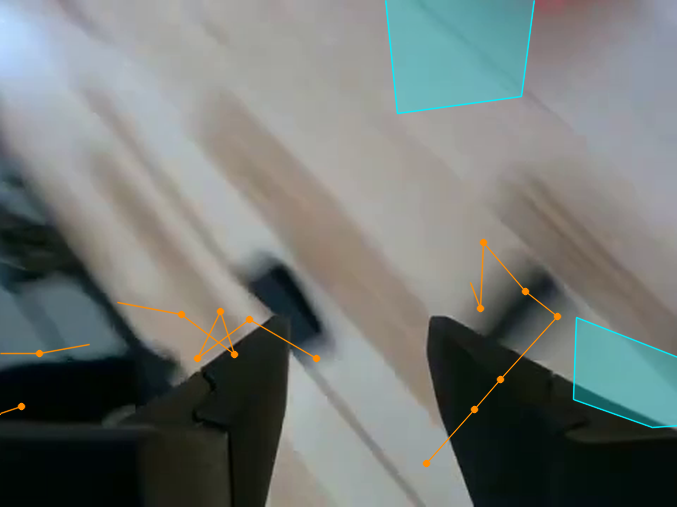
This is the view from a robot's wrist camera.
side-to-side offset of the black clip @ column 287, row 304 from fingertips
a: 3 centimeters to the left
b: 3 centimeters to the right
a

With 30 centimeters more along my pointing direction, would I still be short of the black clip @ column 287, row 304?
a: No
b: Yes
a

